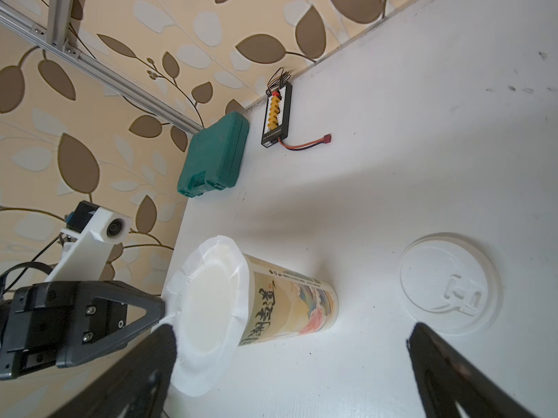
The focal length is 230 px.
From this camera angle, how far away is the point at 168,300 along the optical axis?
0.811 feet

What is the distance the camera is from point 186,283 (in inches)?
9.62

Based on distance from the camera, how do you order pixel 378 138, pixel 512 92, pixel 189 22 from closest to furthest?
pixel 512 92 → pixel 378 138 → pixel 189 22

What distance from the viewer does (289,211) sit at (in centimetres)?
41.8

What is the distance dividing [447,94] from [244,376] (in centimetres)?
47.3

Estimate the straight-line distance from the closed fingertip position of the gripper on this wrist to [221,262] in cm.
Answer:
13.2

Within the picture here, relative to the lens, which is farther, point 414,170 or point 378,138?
point 378,138

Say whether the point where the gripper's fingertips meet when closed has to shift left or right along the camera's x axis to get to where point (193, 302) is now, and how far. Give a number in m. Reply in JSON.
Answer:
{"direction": "left", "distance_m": 0.085}

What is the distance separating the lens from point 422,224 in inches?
10.35

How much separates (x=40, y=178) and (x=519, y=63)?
0.95 metres

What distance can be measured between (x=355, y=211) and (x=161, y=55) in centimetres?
60.7

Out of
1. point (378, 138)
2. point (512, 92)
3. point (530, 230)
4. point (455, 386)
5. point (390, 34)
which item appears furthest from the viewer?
point (390, 34)

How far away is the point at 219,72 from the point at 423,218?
57.3 centimetres

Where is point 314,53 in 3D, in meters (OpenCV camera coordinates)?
(0.077, -0.310, 0.496)

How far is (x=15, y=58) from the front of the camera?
0.60 metres

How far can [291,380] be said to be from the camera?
1.048 feet

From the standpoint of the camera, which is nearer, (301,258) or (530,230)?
(530,230)

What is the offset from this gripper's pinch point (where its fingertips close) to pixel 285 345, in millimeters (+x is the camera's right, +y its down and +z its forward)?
(7, 134, 245)

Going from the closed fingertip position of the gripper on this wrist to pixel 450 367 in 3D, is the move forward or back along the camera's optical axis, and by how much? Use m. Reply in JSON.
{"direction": "back", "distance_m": 0.023}

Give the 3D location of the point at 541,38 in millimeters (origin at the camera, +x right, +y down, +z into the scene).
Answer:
(279, -169, 236)

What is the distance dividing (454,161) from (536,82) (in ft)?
0.33

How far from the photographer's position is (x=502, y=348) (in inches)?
7.59

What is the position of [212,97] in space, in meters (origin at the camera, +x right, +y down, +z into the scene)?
(-0.193, -0.304, 0.685)

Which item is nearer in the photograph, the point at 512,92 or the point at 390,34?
the point at 512,92

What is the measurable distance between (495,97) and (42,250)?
0.93m

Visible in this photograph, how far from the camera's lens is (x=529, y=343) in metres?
0.18

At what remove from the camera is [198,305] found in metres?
0.22
